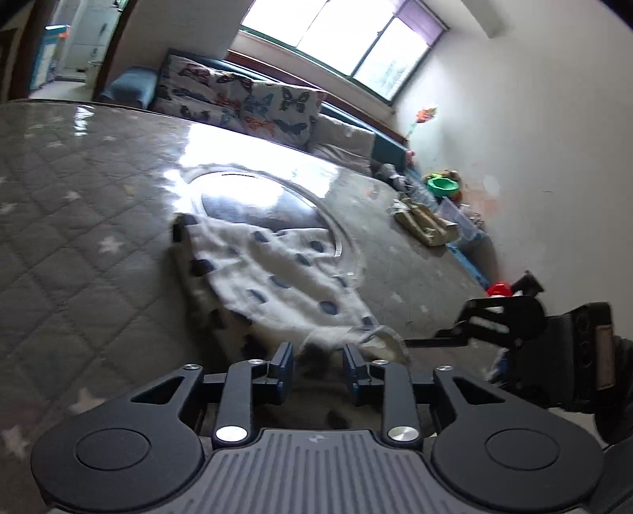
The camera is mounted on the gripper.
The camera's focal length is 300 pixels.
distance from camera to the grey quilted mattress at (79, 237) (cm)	20.7
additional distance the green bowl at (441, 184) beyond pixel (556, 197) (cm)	72.4
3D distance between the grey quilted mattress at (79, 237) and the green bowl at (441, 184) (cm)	259.9
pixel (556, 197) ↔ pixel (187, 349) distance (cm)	242.4
